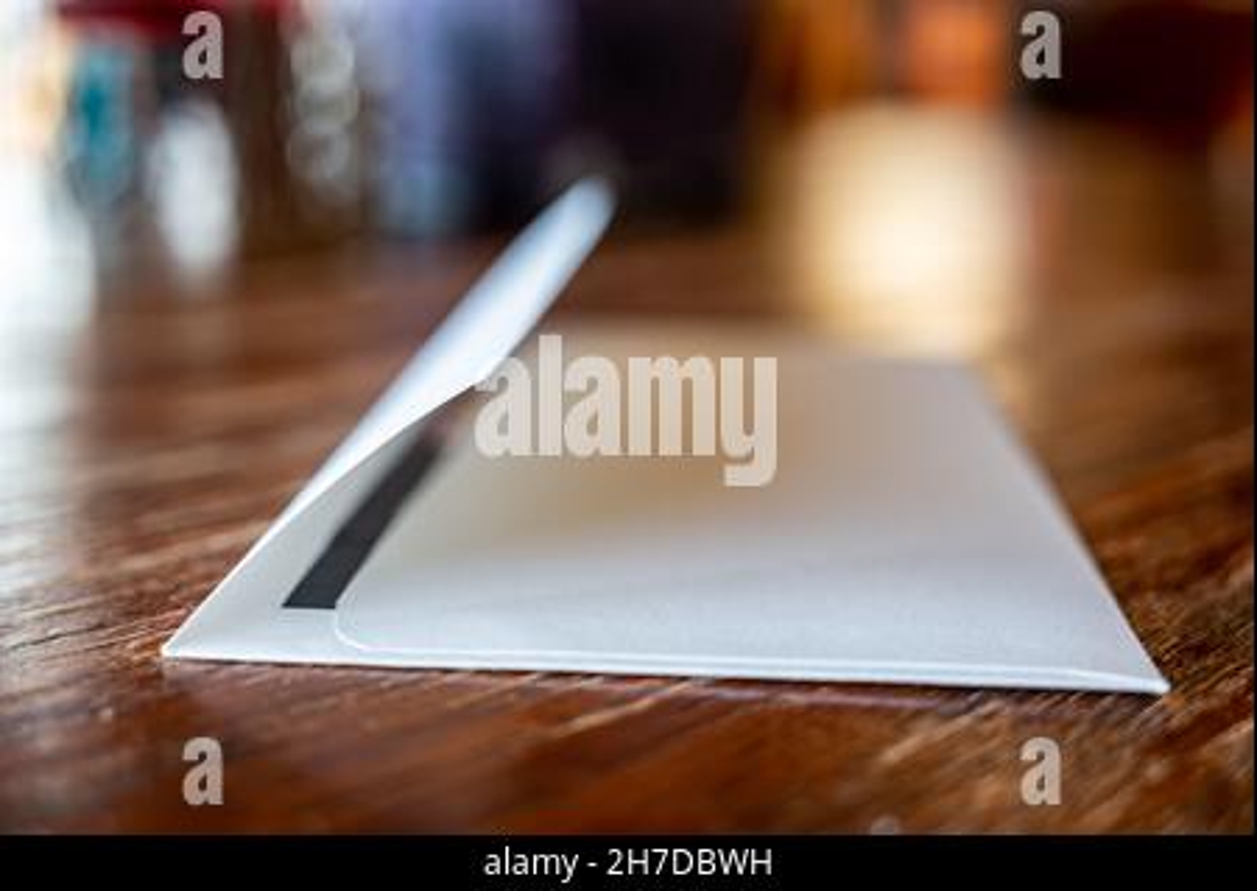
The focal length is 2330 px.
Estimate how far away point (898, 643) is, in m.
0.323
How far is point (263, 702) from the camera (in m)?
0.305
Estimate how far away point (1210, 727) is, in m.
0.305
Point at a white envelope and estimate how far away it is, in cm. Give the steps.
Position in the image: (666, 534)
Edges: (280, 518), (1085, 551)
Apparent size = sqrt((1085 - 280)^2 + (551 - 518)^2) = 806 px
Actual size: about 12.3 cm
Distance from the camera = focal length * actual size / apparent size = 2330 * 12.3 / 806 = 35.6 cm
